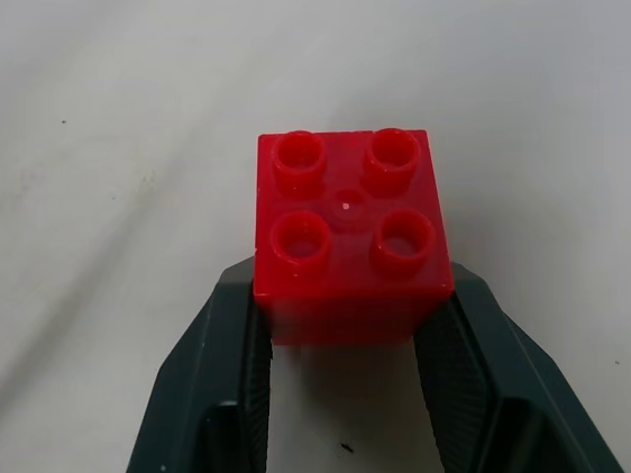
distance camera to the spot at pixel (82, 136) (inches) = 5.1
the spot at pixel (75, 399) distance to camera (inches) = 3.8
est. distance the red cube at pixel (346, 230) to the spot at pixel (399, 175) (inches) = 0.5
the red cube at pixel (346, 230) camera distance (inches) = 2.9
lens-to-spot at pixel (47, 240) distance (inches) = 4.5
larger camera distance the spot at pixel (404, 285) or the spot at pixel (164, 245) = spot at pixel (164, 245)
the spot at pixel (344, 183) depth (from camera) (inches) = 3.1
